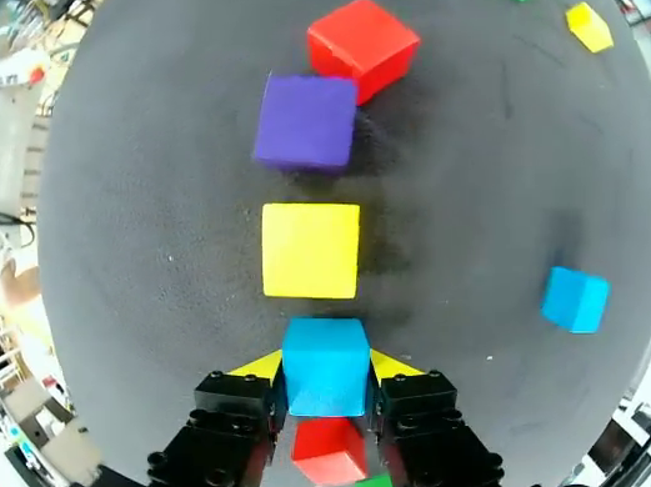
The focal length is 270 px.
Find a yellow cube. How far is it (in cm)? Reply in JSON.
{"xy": [310, 251], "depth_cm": 8.0}
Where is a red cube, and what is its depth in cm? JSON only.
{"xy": [362, 43], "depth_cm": 6.7}
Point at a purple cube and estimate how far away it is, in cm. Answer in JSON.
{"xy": [305, 121], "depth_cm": 7.3}
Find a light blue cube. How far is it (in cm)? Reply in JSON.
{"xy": [326, 368], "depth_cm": 8.5}
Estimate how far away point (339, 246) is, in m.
0.080
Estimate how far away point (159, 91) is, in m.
0.097
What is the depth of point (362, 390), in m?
0.086
